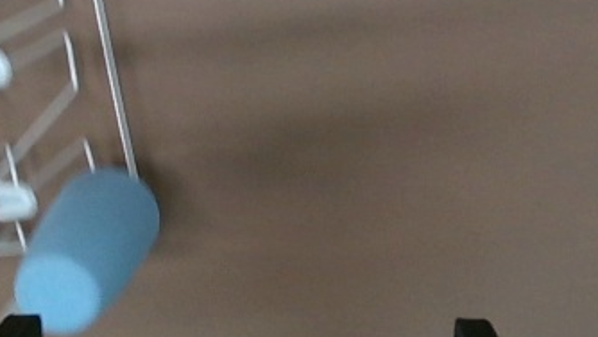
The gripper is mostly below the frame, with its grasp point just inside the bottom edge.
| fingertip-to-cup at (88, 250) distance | 30 centimeters |
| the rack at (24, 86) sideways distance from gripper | left 20 centimeters |
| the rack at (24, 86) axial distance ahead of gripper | 38 centimeters |
